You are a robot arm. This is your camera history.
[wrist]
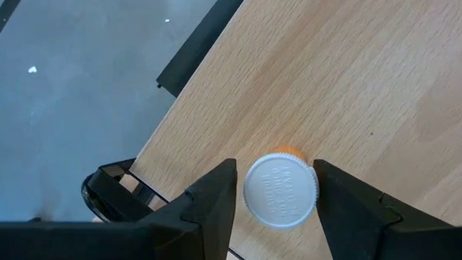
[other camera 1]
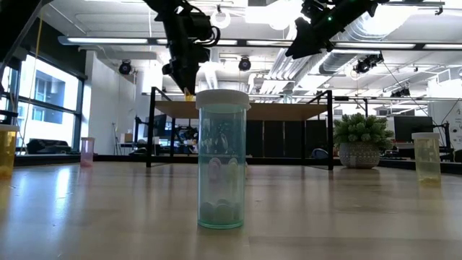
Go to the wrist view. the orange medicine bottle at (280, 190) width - 1.0 inches
